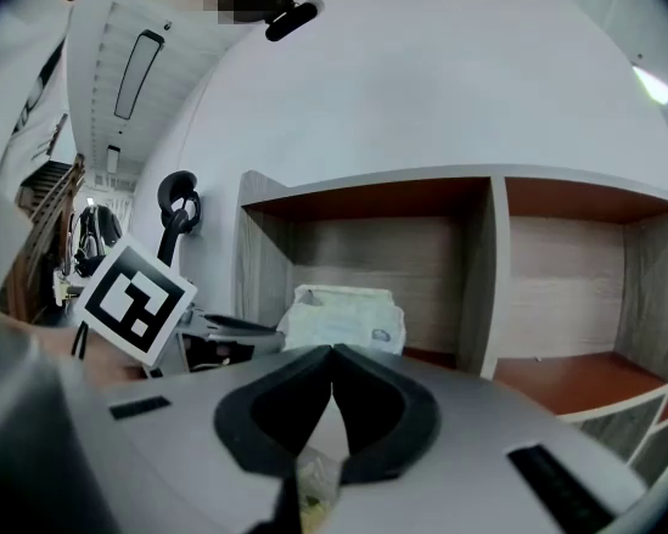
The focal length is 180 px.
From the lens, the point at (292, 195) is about 0.20 m away.
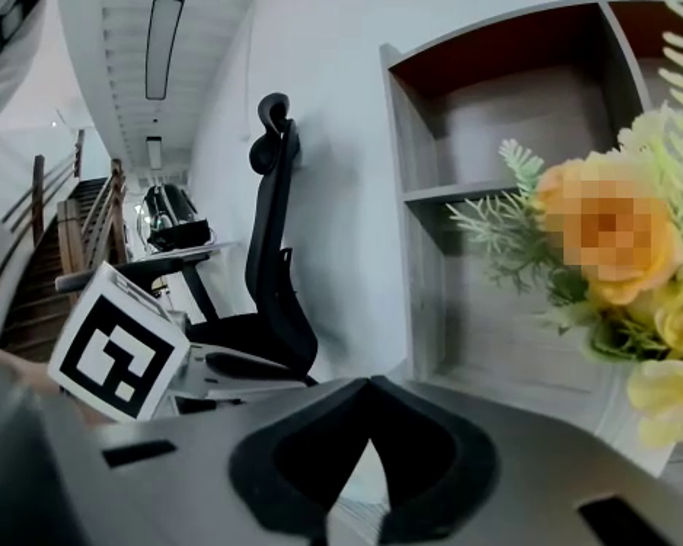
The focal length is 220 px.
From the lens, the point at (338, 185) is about 0.59 m away.
